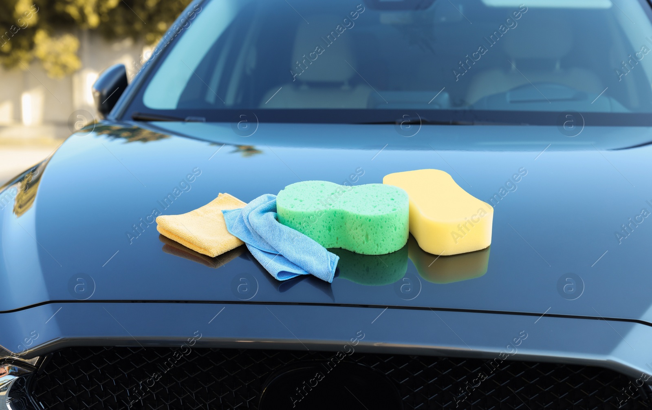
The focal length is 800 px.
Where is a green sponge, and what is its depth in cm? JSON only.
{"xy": [347, 215], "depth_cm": 136.9}
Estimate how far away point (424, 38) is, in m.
2.047
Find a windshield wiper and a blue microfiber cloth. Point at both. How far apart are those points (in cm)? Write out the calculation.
Windshield wiper: at (428, 122), depth ≈ 185.5 cm
Blue microfiber cloth: at (279, 242), depth ≈ 135.9 cm
Offset across the image ≈ 40.8 cm
Depth offset = 185.5 − 135.9 = 49.6 cm
Total distance = √(offset across the image² + depth offset²) = √(40.8² + 49.6²) = 64.2 cm
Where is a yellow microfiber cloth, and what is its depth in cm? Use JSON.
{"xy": [203, 227], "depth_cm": 140.9}
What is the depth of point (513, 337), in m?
1.194
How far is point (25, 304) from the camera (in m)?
1.297
